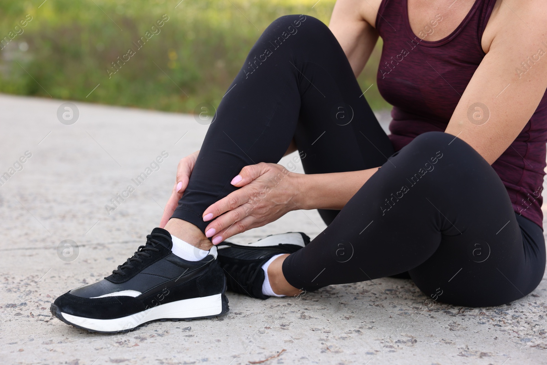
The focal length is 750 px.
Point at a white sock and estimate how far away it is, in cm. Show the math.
Location: (266, 281)
Endpoints: (268, 295), (269, 259)
Span in pixels = √((269 − 268)² + (295 − 259)²) = 36 px
True span ≈ 5.8 cm
Distance = focal length × true span ÷ span in pixels = 750 × 5.8 ÷ 36 = 120.8 cm
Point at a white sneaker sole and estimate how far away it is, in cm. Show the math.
Location: (151, 315)
Endpoints: (66, 322), (220, 305)
Span in pixels = √((220 − 66)² + (322 − 305)²) = 155 px
True span ≈ 22.9 cm
Distance = focal length × true span ÷ span in pixels = 750 × 22.9 ÷ 155 = 110.8 cm
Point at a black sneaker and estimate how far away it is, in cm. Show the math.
Location: (147, 290)
Endpoints: (52, 312), (223, 274)
Span in pixels = √((223 − 52)² + (312 − 274)²) = 175 px
True span ≈ 25.5 cm
Distance = focal length × true span ÷ span in pixels = 750 × 25.5 ÷ 175 = 109.3 cm
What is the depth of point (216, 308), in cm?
112.5
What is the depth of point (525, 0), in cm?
103.9
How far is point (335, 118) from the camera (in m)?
1.195
